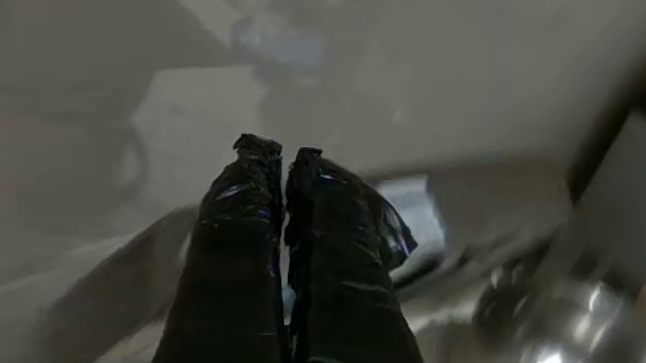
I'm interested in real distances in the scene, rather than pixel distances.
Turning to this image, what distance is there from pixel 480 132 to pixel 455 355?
0.768 feet

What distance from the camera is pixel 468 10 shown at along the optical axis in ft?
2.400

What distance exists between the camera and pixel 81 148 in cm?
56.1

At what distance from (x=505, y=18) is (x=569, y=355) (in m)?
0.393

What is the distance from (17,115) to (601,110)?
702 mm

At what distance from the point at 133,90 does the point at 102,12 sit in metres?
0.068

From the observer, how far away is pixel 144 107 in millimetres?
576

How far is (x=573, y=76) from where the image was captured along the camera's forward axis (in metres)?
0.895

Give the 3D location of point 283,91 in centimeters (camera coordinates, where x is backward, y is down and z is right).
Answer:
(-65.2, -7.2, -3.3)

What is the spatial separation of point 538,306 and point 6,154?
0.629m

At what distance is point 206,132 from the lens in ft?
2.059

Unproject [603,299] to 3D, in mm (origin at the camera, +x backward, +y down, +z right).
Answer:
(-916, 131, 303)

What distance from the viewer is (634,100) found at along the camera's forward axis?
3.325ft

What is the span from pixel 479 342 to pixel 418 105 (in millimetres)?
263

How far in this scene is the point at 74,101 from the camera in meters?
0.536

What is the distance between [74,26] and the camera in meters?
0.504

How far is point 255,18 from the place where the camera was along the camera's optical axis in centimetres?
59.1

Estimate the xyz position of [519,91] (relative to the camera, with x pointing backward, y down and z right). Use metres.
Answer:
(-0.855, -0.089, 0.196)
